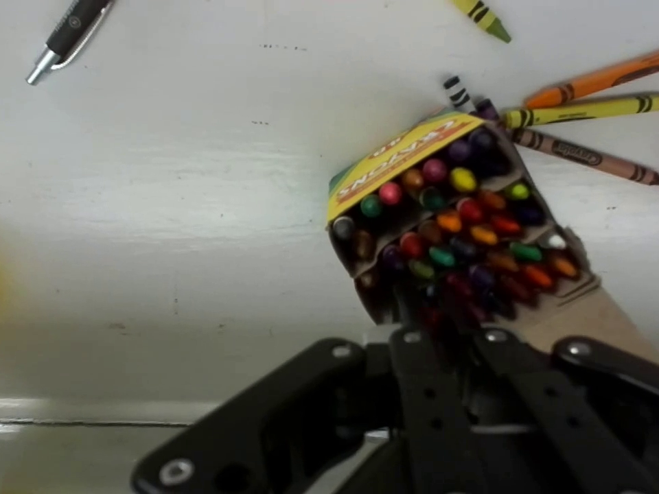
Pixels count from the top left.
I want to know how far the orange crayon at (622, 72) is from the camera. Around 251 mm.
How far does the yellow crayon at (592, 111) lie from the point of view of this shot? It's about 256 mm away.
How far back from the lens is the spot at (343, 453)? Around 119 mm.
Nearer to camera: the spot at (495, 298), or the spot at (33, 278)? The closer one is the spot at (495, 298).
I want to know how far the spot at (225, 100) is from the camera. The depth is 266 mm.
